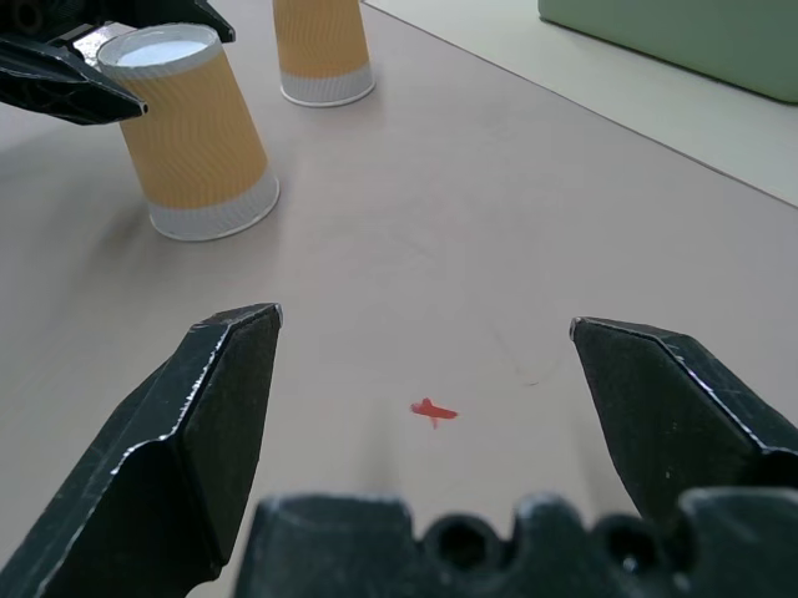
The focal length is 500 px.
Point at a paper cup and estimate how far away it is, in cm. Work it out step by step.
Pixel: (201, 161)
Endpoints: (155, 26), (226, 234)
Apparent span = √((226 - 155)² + (234 - 26)²) = 220 px
True span ≈ 10.4 cm
Depth = focal length × true span / apparent span = 500 × 10.4 / 220 = 23.6 cm
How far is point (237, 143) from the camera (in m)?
0.25
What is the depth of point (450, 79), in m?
0.38
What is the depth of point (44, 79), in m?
0.18
